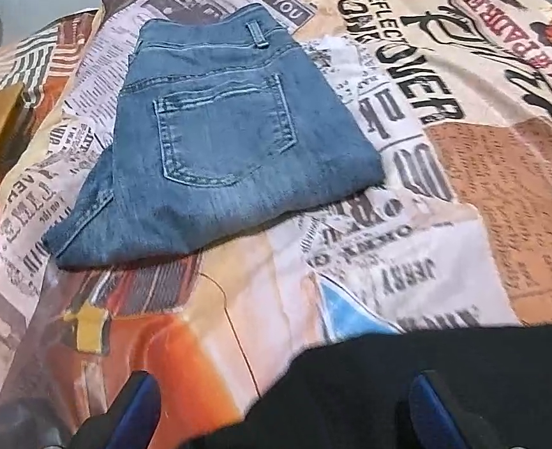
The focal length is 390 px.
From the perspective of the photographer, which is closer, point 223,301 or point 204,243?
point 223,301

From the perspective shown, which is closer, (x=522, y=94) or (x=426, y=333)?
(x=426, y=333)

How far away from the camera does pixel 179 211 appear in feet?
0.889

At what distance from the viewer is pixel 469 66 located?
0.312 metres

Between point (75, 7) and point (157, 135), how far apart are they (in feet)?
4.253

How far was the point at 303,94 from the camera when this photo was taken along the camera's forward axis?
1.083ft

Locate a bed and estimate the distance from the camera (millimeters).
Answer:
(507,169), 259 millimeters

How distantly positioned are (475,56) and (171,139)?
30.1 centimetres

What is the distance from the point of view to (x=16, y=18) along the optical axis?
3.627 ft

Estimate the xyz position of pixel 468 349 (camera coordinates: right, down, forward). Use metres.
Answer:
(0.080, 0.050, 0.142)

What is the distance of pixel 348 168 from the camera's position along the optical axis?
0.868 ft

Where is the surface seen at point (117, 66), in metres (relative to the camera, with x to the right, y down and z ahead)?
(-0.192, -0.197, 0.426)

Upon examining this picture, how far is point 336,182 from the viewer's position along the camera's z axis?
0.876 ft

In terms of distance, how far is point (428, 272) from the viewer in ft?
0.649

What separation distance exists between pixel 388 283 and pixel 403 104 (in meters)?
0.171

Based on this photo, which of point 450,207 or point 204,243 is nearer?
point 450,207

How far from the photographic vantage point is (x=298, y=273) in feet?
0.748

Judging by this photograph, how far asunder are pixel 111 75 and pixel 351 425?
0.447 m
